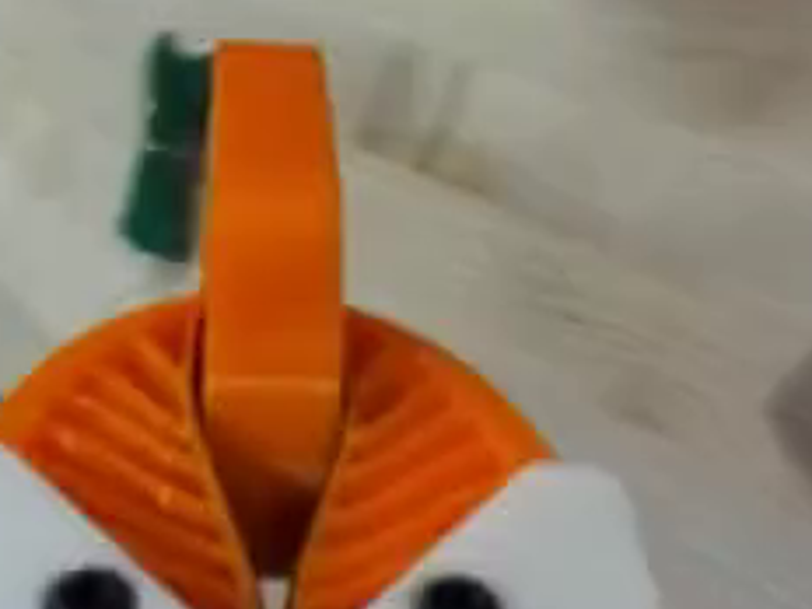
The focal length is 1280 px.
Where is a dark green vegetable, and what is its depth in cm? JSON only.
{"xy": [169, 145], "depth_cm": 54.9}
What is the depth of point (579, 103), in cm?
44.3
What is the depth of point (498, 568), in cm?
12.6
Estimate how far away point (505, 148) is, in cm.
45.9
